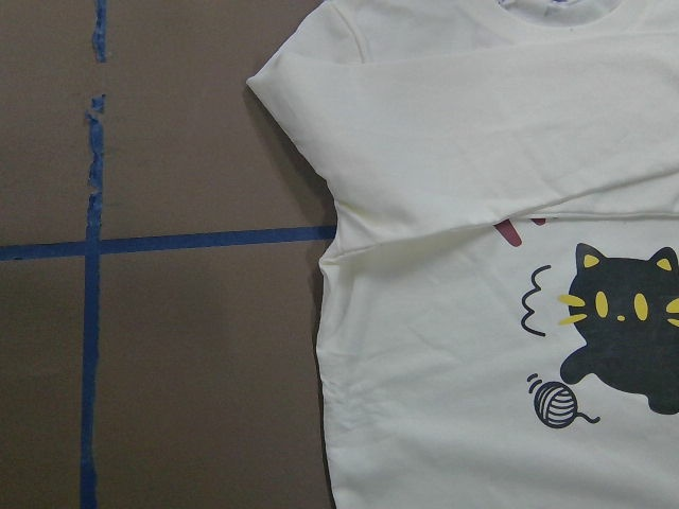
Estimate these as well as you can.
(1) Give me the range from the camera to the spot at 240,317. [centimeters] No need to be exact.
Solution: Approximately 33 centimeters.
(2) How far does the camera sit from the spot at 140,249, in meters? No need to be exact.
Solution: The camera is 0.34 meters from the spot at 140,249.
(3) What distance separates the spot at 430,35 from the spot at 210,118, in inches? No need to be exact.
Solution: My estimate is 7 inches.
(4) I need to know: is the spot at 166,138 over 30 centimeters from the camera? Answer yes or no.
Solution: Yes.
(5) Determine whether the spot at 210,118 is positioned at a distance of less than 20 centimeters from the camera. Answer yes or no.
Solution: No.
